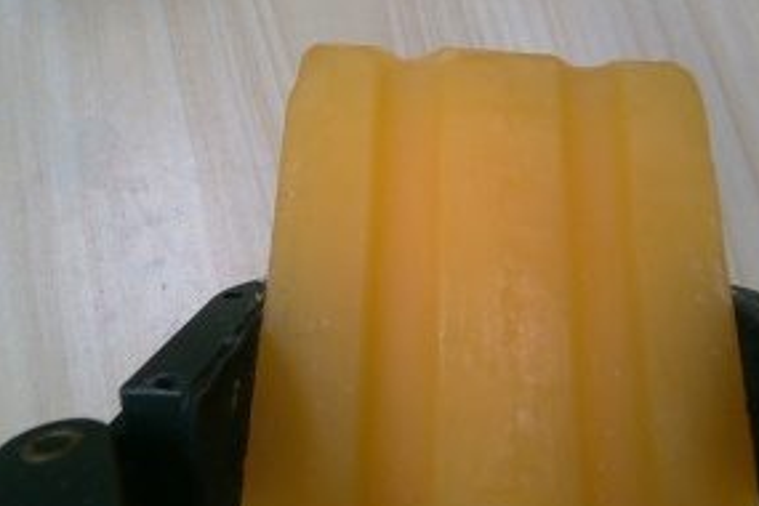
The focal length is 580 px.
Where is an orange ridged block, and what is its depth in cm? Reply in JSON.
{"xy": [499, 432], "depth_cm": 6.9}
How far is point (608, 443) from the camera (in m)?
0.069
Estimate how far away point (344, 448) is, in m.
0.072
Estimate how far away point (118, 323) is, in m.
0.187
